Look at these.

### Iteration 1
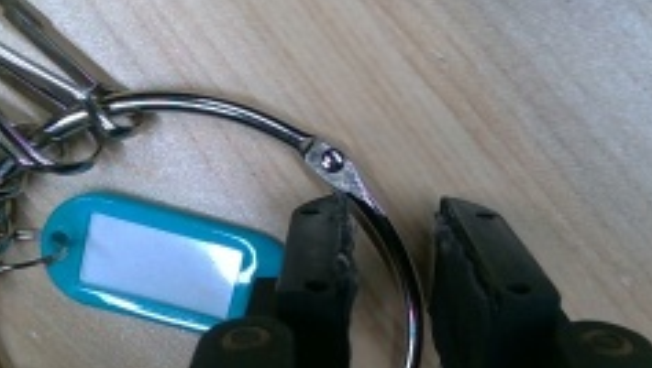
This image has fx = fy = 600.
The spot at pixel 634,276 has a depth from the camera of 11.5 centimeters.

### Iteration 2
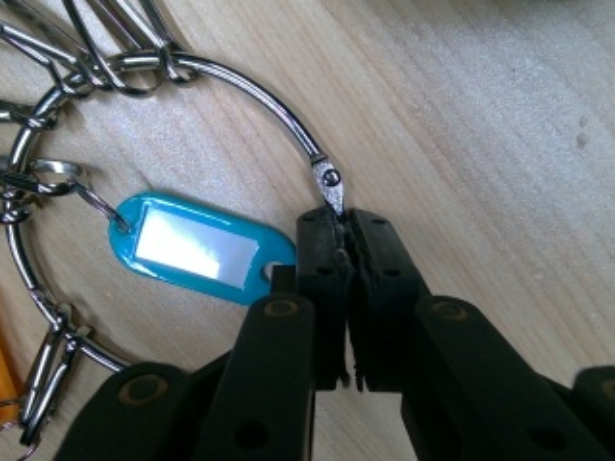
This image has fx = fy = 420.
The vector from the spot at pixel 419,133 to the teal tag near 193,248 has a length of 6.4 centimeters.

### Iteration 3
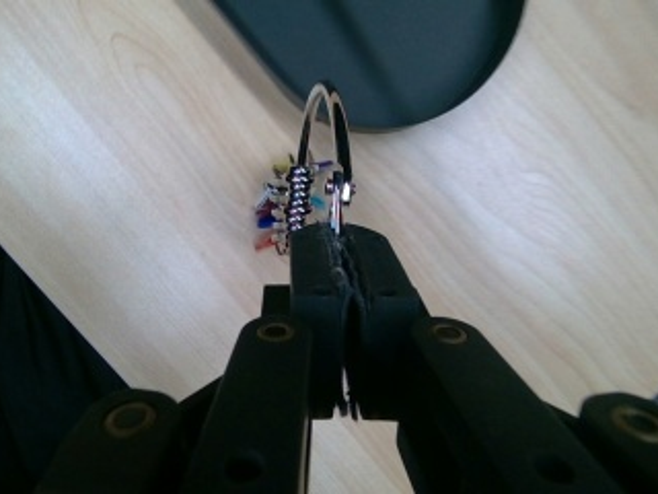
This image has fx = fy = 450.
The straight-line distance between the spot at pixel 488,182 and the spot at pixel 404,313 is 23.3 centimeters.
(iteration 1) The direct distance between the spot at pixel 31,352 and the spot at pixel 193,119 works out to 5.9 centimeters.
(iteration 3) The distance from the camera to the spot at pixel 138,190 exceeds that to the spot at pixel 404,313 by 19.1 centimeters.
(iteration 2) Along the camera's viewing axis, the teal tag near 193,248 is 10.8 centimeters out.
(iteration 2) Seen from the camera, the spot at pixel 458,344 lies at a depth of 6.3 centimeters.
